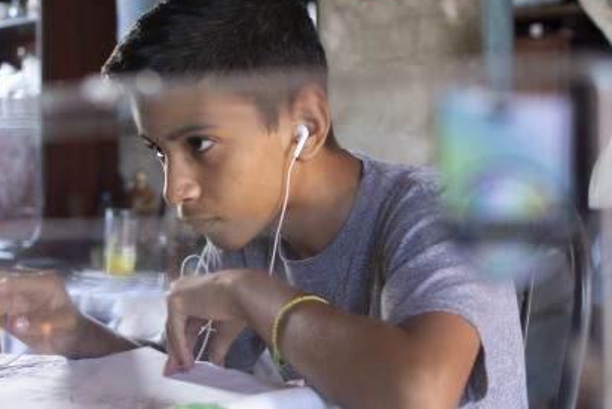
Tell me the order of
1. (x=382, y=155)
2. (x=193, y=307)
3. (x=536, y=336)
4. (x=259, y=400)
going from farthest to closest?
1. (x=382, y=155)
2. (x=536, y=336)
3. (x=193, y=307)
4. (x=259, y=400)

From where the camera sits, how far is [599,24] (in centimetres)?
238

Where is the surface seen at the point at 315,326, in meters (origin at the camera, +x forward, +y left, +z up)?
(0.75, -0.01, -0.11)

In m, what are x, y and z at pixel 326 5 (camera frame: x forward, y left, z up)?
(2.79, -0.06, 0.66)

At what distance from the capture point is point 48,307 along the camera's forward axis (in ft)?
3.06

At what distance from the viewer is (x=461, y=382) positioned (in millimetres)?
715

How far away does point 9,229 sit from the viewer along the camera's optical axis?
2953mm

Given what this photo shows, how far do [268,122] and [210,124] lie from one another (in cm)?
8

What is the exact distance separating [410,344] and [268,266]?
40 cm

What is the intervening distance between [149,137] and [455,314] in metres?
0.39

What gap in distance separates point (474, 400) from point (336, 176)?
36 cm

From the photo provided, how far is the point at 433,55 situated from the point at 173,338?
1.93m

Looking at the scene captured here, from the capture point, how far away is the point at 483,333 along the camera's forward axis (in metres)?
0.77

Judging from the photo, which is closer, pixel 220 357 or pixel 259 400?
pixel 259 400

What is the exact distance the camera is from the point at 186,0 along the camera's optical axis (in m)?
0.94

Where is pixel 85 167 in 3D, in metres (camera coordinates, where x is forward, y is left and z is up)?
(3.24, 0.86, 0.14)

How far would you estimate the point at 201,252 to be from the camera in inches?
50.3

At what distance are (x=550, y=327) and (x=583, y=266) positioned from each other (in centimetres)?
45

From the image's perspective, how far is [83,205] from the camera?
3168 millimetres

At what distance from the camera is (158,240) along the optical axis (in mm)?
2780

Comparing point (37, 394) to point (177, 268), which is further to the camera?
point (177, 268)

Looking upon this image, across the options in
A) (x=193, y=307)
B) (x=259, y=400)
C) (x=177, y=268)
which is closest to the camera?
(x=259, y=400)

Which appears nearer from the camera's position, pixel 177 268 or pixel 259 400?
pixel 259 400
